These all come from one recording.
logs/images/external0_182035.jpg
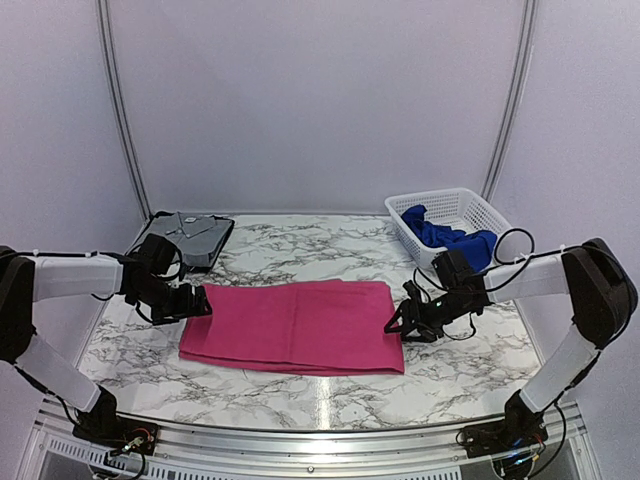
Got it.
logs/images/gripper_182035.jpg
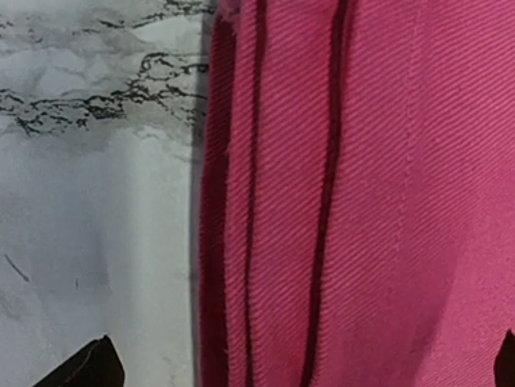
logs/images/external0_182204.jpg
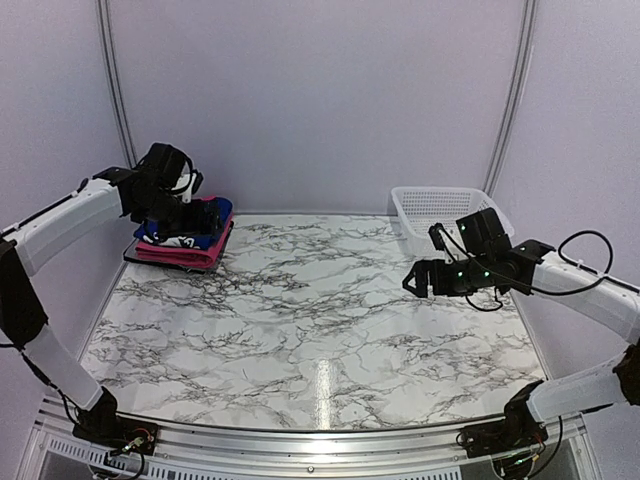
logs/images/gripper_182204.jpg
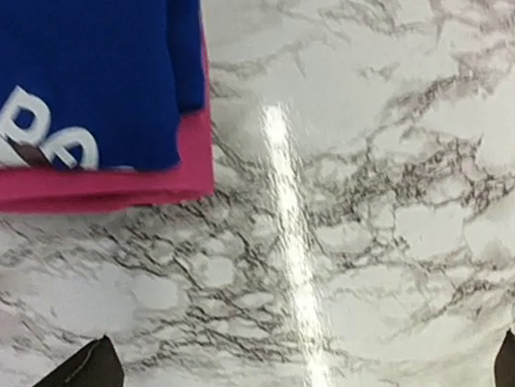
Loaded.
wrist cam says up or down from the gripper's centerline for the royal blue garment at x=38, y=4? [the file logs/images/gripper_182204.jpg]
up

